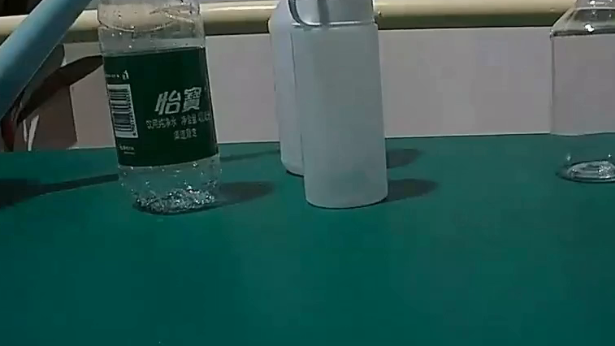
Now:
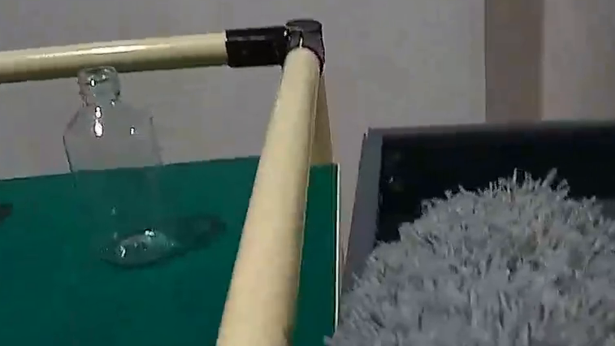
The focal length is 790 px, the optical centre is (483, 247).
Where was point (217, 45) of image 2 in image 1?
out of view
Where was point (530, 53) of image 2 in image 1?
out of view
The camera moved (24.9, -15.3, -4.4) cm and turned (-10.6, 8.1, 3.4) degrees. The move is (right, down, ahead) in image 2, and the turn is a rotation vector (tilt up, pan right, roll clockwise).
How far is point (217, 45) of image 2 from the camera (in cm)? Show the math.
In image 1: out of view, so can't triangulate
Depth by eye ≈ 64.4 cm
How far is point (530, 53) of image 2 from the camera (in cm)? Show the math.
In image 1: out of view, so can't triangulate
Depth by eye ≈ 176.0 cm
